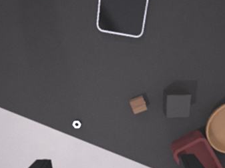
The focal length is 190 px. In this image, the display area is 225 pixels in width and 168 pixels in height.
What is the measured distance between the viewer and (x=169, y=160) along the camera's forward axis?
37.6cm

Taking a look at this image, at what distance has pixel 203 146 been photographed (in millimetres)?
359

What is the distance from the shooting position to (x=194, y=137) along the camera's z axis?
0.337 metres

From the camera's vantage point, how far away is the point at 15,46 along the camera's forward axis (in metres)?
0.359

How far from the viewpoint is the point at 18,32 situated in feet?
1.160

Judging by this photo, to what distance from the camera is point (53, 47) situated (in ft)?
1.158

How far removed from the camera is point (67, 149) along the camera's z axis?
109.7 cm

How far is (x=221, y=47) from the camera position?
323 millimetres

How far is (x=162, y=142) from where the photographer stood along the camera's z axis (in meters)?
0.369
